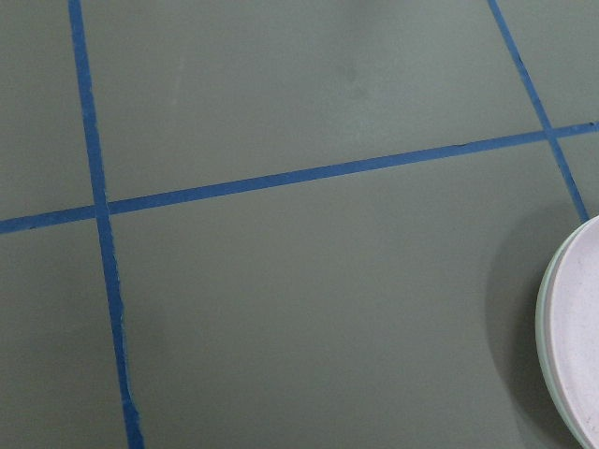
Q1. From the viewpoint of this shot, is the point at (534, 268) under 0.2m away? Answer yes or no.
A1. No.

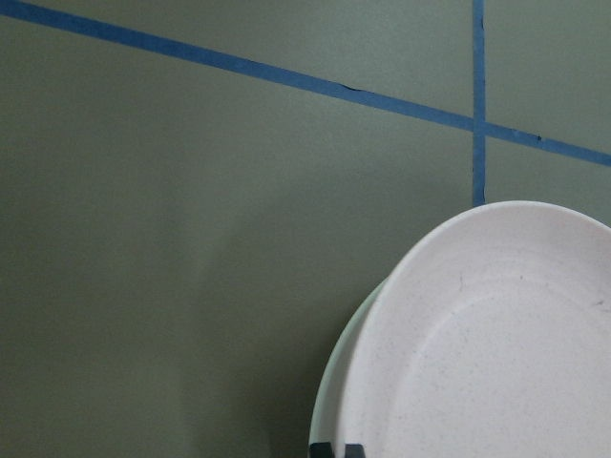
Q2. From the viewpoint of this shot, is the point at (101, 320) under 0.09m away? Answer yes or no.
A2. No.

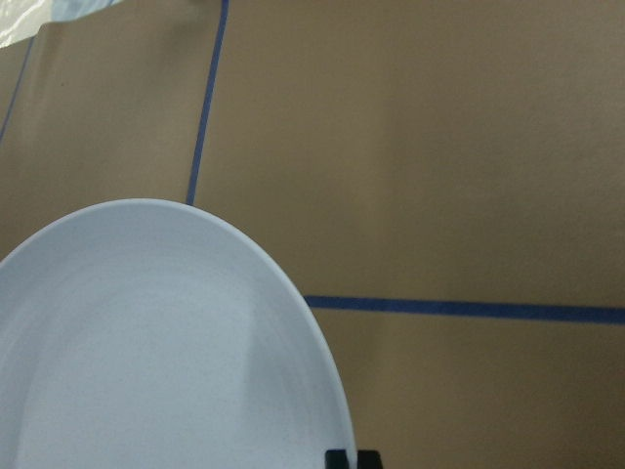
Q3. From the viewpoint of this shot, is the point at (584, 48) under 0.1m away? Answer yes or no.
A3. No.

